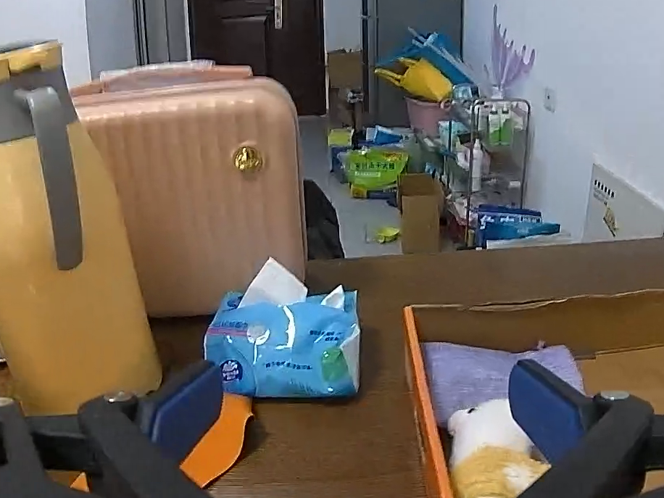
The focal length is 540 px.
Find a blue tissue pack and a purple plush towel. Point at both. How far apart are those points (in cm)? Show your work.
Blue tissue pack: pixel (271, 351), depth ≈ 43.7 cm
Purple plush towel: pixel (465, 378), depth ≈ 41.5 cm
Difference in the image plane ≈ 15.7 cm
Depth difference = 43.7 - 41.5 = 2.2 cm
Total distance = √(difference in the image plane² + depth difference²) = √(15.7² + 2.2²) = 15.9 cm
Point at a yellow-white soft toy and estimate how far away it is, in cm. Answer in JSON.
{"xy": [493, 466], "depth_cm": 30.9}
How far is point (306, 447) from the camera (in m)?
0.40
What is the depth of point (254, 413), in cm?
43.3
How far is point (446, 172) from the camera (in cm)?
247.1
